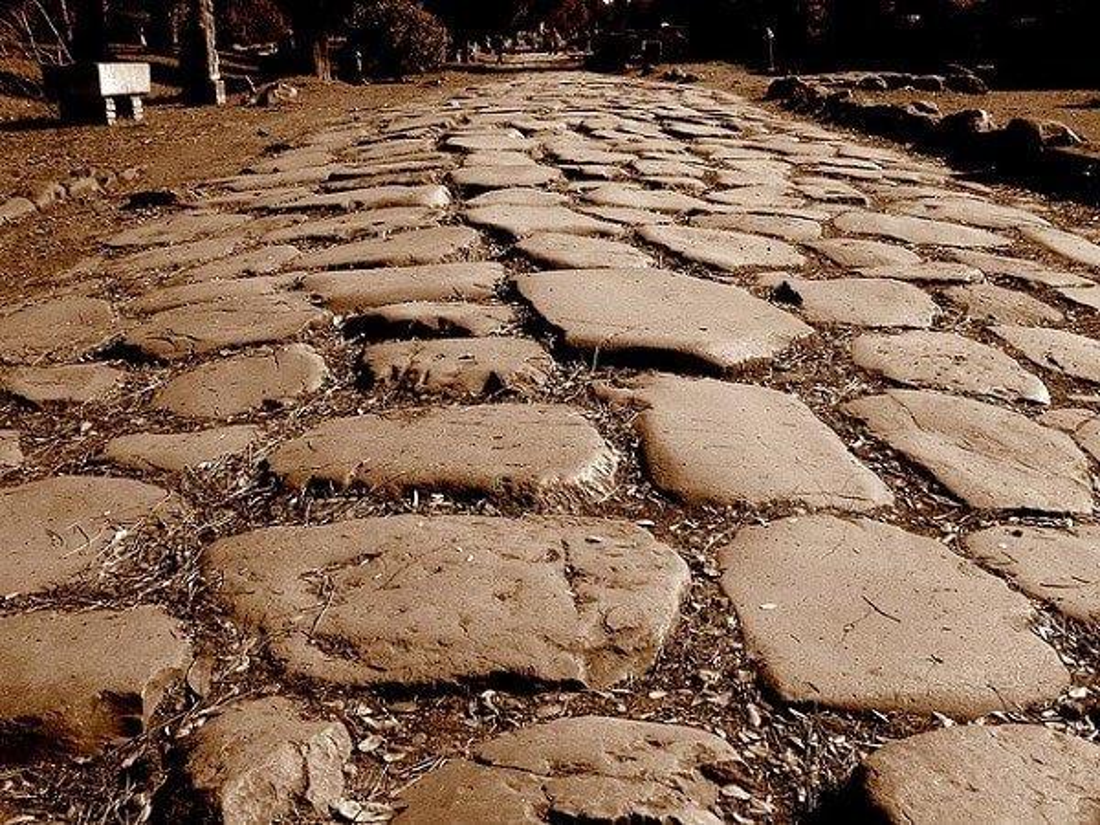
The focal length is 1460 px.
- Give me the range from the camera to the large paving stone at column 455, row 596.
- 2.2 meters
- Say the depth of pixel column 11, row 572.
- 2.3 meters
- Pixel column 912, row 523 vs pixel column 910, row 653: is the first one farther from the camera? (yes/no)
- yes
- what is distance between pixel column 912, row 523 and the large paving stone at column 455, row 596
- 0.8 meters
- For this image, determine the depth of pixel column 985, row 699.
- 2.0 meters
